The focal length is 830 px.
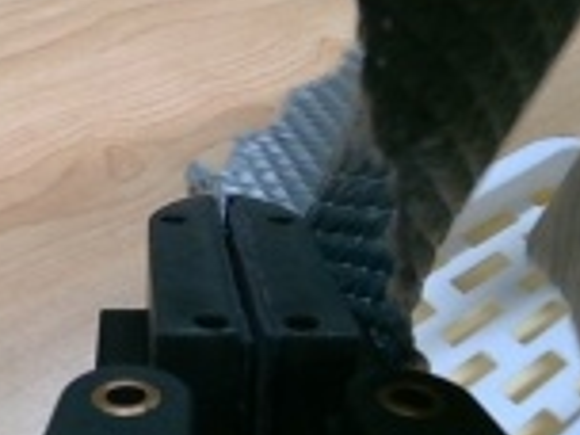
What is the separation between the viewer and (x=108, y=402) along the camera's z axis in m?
0.07

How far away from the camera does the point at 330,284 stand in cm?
8.9

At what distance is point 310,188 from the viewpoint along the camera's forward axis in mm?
126

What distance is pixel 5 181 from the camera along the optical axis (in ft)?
0.69

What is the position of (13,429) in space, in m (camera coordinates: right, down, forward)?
(-0.057, 0.044, 0.163)

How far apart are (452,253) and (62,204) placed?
0.10m

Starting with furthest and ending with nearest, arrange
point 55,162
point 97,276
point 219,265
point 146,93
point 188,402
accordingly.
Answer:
point 146,93, point 55,162, point 97,276, point 219,265, point 188,402

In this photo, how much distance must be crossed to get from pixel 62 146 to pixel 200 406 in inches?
6.33

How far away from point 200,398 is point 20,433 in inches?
3.92

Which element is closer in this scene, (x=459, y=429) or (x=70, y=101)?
(x=459, y=429)

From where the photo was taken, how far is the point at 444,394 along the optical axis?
0.244 ft

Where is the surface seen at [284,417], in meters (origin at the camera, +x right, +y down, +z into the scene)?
(-0.001, 0.019, 0.080)

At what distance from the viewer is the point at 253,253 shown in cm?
9.4

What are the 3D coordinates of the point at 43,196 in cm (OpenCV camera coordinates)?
(-6.5, -0.6, 21.0)

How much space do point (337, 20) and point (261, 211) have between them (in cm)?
22.1

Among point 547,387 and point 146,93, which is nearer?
point 547,387

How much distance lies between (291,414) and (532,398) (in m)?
0.13

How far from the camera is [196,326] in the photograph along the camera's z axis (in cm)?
7.9

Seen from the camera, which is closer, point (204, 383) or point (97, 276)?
point (204, 383)

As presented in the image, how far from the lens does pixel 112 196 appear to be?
0.22 m

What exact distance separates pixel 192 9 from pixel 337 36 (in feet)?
0.17

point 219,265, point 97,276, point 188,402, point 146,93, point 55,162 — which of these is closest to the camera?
point 188,402

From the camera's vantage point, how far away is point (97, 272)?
7.77 inches
